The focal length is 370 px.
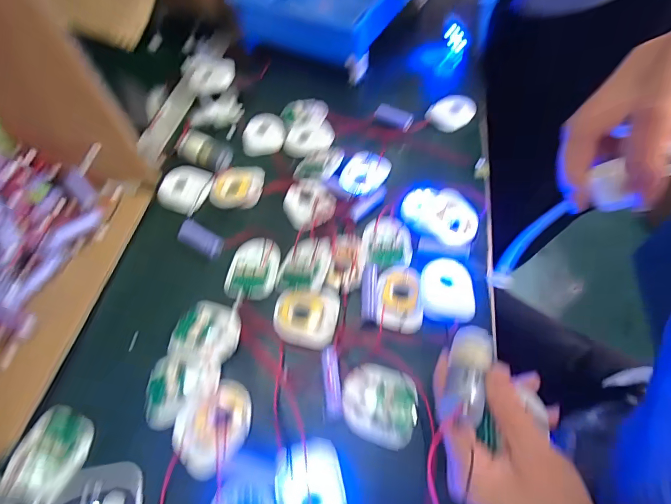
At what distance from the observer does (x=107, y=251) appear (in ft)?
1.22

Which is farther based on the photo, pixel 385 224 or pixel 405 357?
pixel 385 224

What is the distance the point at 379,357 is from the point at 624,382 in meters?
0.31

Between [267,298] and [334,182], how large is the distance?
0.519 ft

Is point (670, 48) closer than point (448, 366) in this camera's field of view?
Yes

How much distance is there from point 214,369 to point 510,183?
56.5 cm

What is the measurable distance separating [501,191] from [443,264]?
1.201 ft

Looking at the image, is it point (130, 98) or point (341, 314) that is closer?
point (341, 314)

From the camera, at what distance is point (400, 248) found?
1.228 ft

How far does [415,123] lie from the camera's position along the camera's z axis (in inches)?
18.98

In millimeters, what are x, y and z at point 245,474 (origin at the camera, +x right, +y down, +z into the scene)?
(-65, 162, 269)

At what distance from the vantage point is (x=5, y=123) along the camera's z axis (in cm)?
38.2

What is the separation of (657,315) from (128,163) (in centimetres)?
136.7

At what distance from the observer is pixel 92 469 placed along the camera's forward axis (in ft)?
0.87

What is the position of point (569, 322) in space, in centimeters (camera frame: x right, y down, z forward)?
(73.8, 22.2, 116.5)

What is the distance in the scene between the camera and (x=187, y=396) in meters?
0.30

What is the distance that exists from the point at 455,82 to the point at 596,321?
3.091 ft

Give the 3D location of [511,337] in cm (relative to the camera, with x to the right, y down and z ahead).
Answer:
(26.1, 12.8, 54.9)

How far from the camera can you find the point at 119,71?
498mm

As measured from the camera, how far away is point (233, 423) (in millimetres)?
291

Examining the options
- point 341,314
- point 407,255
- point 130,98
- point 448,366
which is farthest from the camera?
point 130,98

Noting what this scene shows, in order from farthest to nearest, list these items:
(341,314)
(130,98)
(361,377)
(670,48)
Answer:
(130,98), (341,314), (361,377), (670,48)

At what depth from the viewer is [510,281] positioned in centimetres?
29.9
